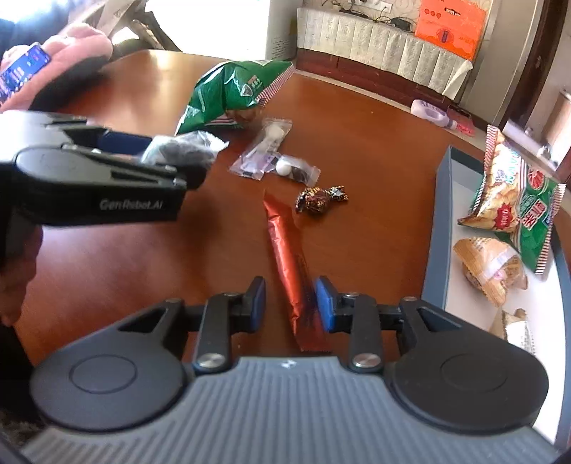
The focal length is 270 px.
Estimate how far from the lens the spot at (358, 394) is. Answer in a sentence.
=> It's 1.9 inches away.
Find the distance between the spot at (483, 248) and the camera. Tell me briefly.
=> 6.6 inches from the camera.
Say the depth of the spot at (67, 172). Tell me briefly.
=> Depth: 3.0 inches.
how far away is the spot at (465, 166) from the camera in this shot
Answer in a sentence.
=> The spot at (465, 166) sits about 10.2 inches away.
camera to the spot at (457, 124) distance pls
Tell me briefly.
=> 56.8 inches, roughly.
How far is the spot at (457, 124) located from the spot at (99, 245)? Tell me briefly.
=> About 75.4 inches apart.
